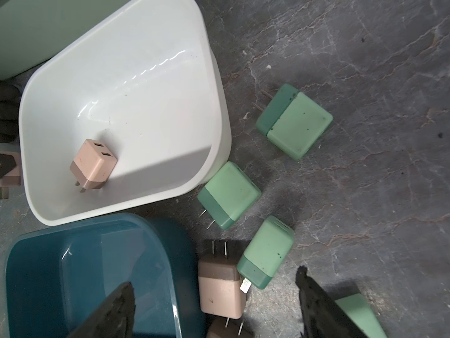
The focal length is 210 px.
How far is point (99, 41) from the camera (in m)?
0.211
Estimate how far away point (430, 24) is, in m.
0.156
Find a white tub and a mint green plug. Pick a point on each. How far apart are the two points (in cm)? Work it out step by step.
White tub: pixel (130, 89), depth ≈ 26.5 cm
Mint green plug: pixel (294, 121), depth ≈ 16.6 cm
Difference in the image plane ≈ 18.4 cm
Depth difference = 26.5 - 16.6 = 9.9 cm
Total distance = sqrt(difference in the image plane^2 + depth difference^2) = sqrt(18.4^2 + 9.9^2) = 20.9 cm
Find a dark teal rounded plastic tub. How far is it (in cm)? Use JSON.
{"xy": [68, 264], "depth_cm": 30.5}
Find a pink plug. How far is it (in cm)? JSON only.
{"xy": [94, 161], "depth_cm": 25.3}
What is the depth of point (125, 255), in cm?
26.3
